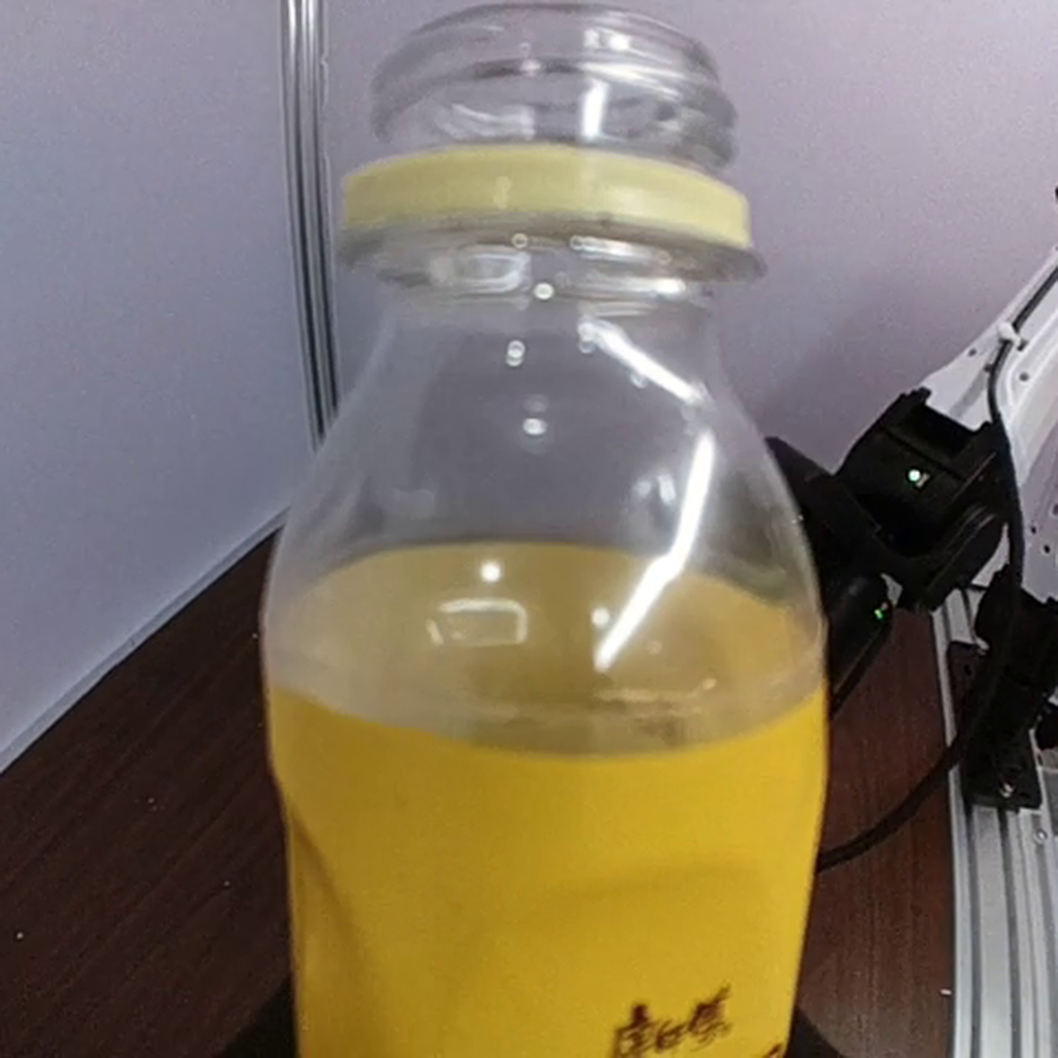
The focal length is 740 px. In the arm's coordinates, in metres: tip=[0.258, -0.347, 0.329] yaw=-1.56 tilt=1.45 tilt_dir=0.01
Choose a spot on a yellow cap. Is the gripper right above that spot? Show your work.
Yellow cap: at (600, 188)
Spot straight below the gripper: (531, 936)
Offset right in the image ≈ 0.006 m
Offset up in the image ≈ 0.005 m
Image right, in the arm's axes = (cos(yaw), sin(yaw)) = (cos(-1.56), sin(-1.56)) = (0.011, -1.000)
Image up, in the arm's axes = (-sin(yaw), cos(yaw)) = (1.000, 0.011)
Move = offset right × image right + offset up × image up = 0.006 × (0.011, -1.000) + 0.005 × (1.000, 0.011) = (0.005, -0.006) m
New position = tip + move = (0.258, -0.347) + (0.005, -0.006) = (0.263, -0.353) m
Distance to move = √(0.005² + (-0.006)²) = 0.008 m
Lined up (within 0.02 m)? 0.008 < 0.02, so yes
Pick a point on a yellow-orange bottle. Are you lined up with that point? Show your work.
Yellow-orange bottle: at (472, 490)
Spot straight below the gripper: (531, 936)
Offset right in the image ≈ -0.003 m
Offset up in the image ≈ -0.007 m, after correcting for the viewing angle (in raw pixels, the point is above the landing spot)
Image right, in the arm's axes = (cos(yaw), sin(yaw)) = (cos(-1.56), sin(-1.56)) = (0.011, -1.000)
Image up, in the arm's axes = (-sin(yaw), cos(yaw)) = (1.000, 0.011)
Move = offset right × image right + offset up × image up = -0.003 × (0.011, -1.000) + (-0.007) × (1.000, 0.011) = (-0.007, 0.003) m
New position = tip + move = (0.258, -0.347) + (-0.007, 0.003) = (0.251, -0.344) m
Distance to move = √((-0.007)² + 0.003²) = 0.008 m
Lined up (within 0.02 m)? 0.008 < 0.02, so yes
